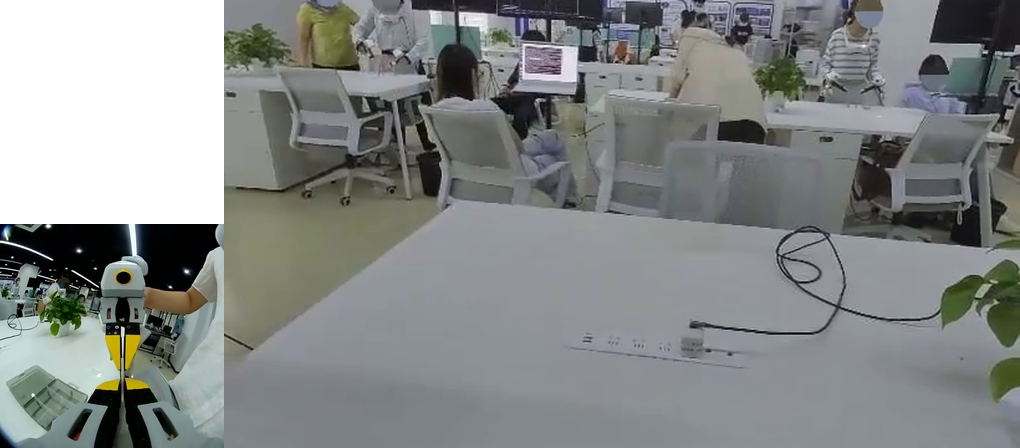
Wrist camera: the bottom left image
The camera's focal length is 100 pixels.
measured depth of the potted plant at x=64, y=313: 23.3 inches
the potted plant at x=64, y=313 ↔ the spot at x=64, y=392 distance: 19.7 inches
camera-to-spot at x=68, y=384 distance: 9.9 inches
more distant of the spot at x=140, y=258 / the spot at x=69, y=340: The spot at x=69, y=340
